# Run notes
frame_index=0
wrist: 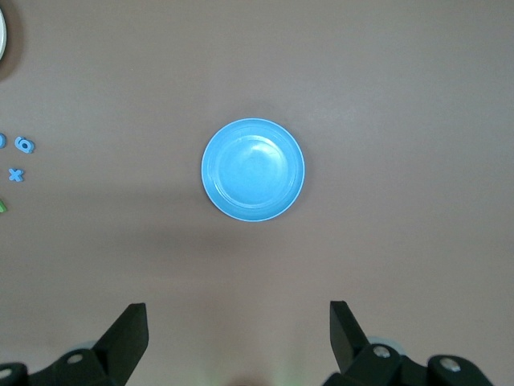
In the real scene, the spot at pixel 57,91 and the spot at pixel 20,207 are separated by 25.3 centimetres, point to point.
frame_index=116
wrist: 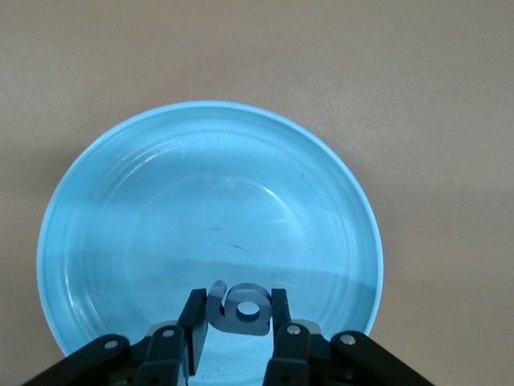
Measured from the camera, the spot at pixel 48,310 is 17.7 centimetres away.
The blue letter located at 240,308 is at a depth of 15.3 centimetres.
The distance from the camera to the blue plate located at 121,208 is 18.5 centimetres.
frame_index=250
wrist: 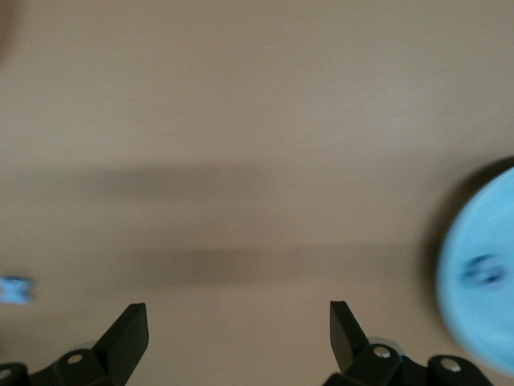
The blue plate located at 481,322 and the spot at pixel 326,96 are 24.4 centimetres apart.
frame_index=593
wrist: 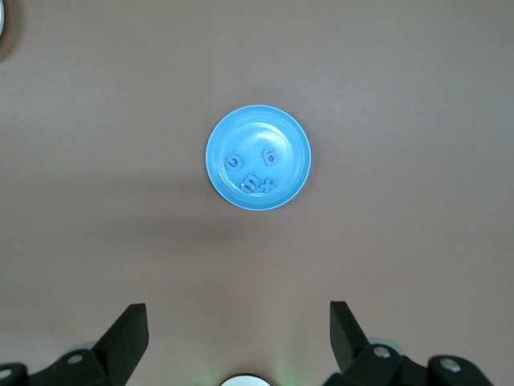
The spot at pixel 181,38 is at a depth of 56.9 centimetres.
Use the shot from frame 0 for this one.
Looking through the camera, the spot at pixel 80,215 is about 64.0 centimetres away.
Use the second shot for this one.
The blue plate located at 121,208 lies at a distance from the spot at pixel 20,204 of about 6.7 centimetres.
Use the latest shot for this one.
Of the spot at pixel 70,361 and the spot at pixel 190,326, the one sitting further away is the spot at pixel 190,326.
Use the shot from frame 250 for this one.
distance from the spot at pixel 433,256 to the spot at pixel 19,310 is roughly 39.2 centimetres
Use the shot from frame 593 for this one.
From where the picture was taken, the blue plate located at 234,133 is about 59.0 centimetres away.
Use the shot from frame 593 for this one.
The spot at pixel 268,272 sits 65.0 centimetres from the camera.
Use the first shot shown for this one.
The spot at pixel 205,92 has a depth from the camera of 59.7 centimetres.
